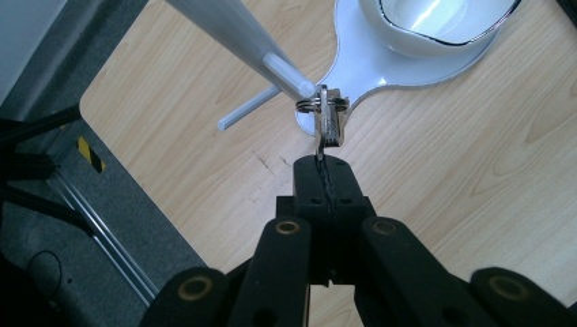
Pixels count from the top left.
In this image, the depth of the peg at 290,76 is roughly 5 inches.
From the peg at 290,76 to the surface at 18,120 it is 71 inches.
Comparing the surface at 285,162 and the surface at 106,195, the more distant object is the surface at 106,195.
The range from the camera to the surface at 372,126 is 13 inches.
